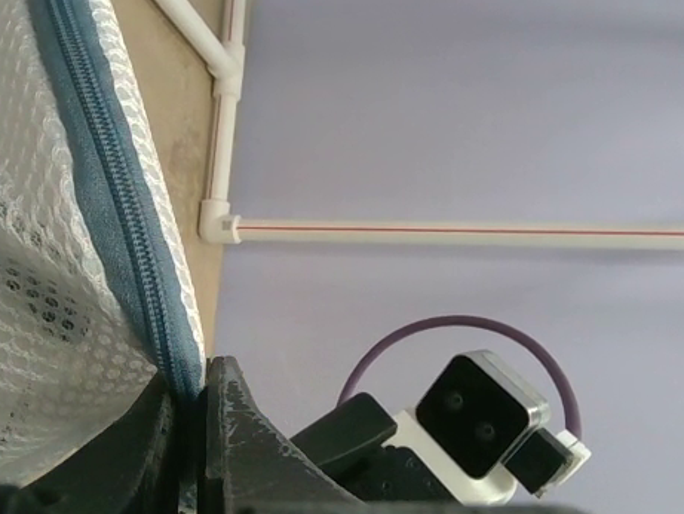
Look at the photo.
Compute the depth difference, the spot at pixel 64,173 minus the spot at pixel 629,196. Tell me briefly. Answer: About -66.7 centimeters.
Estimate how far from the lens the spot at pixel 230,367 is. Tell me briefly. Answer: The spot at pixel 230,367 sits about 13.5 centimeters away.
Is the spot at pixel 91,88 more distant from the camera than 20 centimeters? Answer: no
